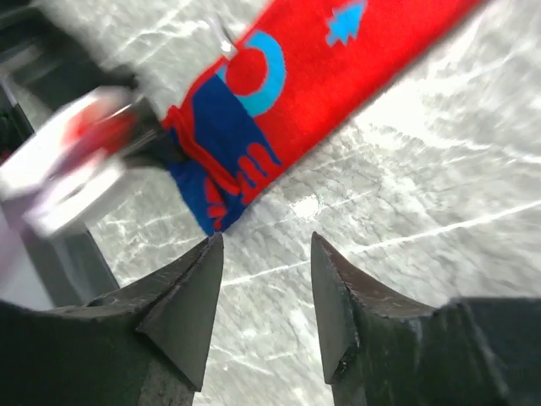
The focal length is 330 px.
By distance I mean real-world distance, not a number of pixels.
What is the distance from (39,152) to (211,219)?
0.168 metres

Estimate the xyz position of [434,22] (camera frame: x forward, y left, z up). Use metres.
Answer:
(0.235, -0.112, 0.128)

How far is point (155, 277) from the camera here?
0.314ft

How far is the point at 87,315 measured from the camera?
0.062m

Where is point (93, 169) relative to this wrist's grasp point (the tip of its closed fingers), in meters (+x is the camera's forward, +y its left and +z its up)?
(0.008, 0.082, 0.034)

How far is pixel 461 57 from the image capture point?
0.233 metres

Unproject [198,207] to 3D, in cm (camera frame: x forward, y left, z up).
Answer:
(31.4, 7.5, -0.6)

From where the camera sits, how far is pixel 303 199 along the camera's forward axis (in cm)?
28.7

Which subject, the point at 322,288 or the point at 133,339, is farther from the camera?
the point at 322,288

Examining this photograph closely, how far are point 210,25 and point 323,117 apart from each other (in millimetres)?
154

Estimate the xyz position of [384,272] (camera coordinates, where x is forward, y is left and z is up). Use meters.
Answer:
(0.260, -0.084, -0.056)

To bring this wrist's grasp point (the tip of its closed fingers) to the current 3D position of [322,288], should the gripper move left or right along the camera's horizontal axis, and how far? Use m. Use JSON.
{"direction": "right", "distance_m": 0.019}

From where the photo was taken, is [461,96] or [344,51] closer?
[461,96]

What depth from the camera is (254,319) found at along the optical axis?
313mm

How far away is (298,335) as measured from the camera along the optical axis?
0.963 feet

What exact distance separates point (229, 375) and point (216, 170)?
20.3 centimetres

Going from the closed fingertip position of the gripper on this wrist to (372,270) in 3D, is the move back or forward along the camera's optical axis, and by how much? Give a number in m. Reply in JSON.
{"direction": "forward", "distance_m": 0.115}

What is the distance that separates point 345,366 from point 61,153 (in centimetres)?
15.5

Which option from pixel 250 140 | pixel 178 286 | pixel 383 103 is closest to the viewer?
pixel 178 286

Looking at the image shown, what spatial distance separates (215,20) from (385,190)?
0.752 feet

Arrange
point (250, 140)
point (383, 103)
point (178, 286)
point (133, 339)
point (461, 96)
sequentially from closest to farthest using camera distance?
point (133, 339)
point (178, 286)
point (461, 96)
point (383, 103)
point (250, 140)

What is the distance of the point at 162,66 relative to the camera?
35.1 centimetres

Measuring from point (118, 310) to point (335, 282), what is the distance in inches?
2.09

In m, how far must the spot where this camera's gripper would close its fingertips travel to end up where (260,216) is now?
0.157

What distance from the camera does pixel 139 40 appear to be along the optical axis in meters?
0.363

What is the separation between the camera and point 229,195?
0.307 meters
